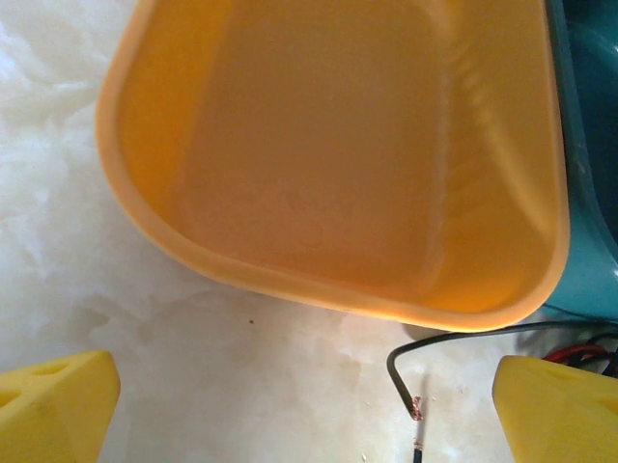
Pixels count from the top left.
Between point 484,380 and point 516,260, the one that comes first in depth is point 516,260.
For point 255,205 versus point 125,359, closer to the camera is point 125,359.
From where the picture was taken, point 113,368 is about 94 millimetres away.
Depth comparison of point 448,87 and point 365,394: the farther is point 448,87.
